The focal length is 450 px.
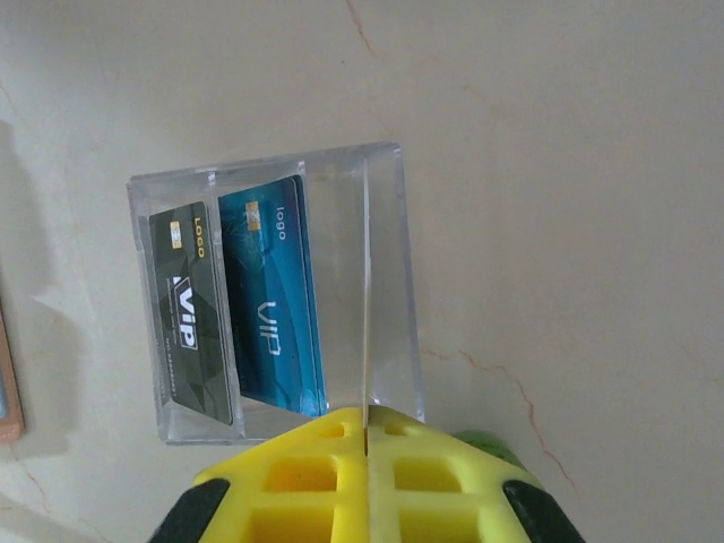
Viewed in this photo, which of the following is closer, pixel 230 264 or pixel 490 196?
pixel 230 264

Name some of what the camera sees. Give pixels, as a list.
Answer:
- green cylinder (481,447)
- clear box (390,260)

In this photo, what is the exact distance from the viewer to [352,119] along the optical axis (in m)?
0.206

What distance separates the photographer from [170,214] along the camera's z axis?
0.182m

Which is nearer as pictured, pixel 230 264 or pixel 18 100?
pixel 230 264

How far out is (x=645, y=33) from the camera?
0.206 meters

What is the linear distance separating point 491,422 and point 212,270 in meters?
0.150

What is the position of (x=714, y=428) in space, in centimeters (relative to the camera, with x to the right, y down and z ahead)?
(17.6, 7.8, 21.9)

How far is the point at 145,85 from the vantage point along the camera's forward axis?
0.668 feet

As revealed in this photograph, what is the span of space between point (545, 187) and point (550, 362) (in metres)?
0.085

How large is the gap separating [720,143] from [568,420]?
15.1 centimetres

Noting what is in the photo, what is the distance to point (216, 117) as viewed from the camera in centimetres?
20.5

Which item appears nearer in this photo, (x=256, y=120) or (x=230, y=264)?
(x=230, y=264)

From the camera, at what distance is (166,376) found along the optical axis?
0.209m

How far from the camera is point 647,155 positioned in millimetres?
210

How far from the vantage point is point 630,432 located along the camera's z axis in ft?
0.717

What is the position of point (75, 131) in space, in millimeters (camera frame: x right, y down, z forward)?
(-132, -65, 205)

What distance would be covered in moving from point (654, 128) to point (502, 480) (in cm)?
21.3
